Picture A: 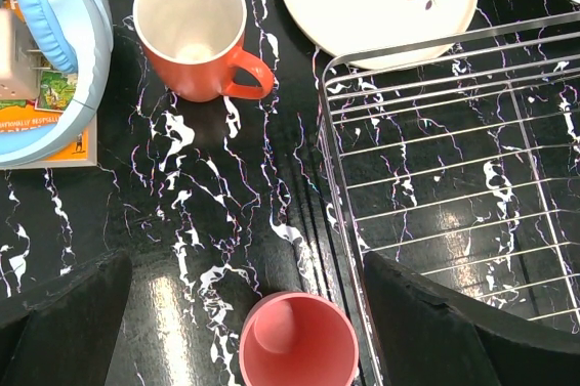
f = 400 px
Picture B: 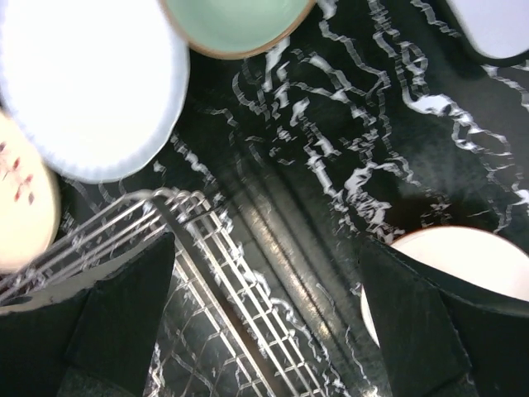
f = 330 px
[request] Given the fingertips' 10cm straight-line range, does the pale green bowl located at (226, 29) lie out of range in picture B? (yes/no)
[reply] yes
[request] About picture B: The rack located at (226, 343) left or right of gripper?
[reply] left
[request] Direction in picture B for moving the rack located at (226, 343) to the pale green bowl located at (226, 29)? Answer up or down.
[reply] up
